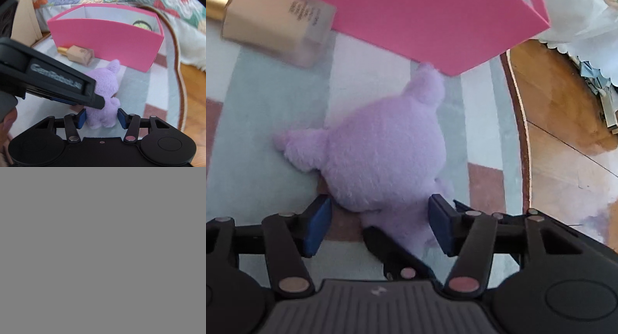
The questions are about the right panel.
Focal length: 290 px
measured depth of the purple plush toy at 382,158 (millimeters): 151
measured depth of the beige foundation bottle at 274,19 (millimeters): 131
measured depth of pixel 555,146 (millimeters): 405
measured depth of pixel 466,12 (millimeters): 170
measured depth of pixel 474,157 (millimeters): 257
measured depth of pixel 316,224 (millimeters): 109
